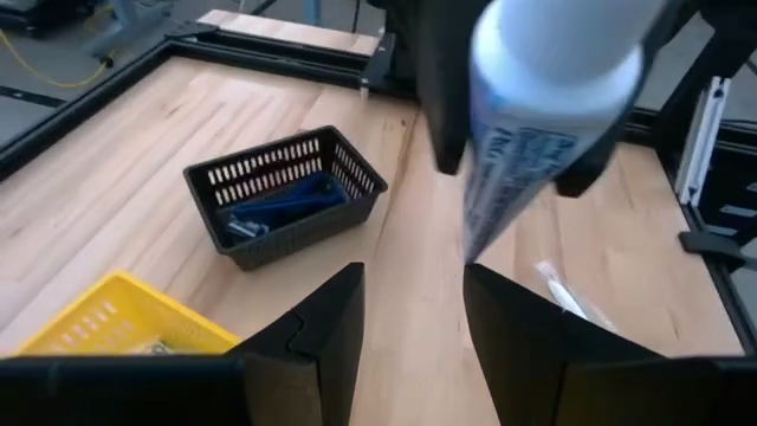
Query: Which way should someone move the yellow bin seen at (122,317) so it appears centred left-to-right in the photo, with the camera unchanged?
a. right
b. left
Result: a.
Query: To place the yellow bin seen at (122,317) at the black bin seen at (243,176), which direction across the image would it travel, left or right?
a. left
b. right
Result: b.
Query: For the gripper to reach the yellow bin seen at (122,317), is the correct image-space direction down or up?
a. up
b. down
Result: b.
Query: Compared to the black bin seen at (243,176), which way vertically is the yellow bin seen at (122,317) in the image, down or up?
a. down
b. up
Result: a.
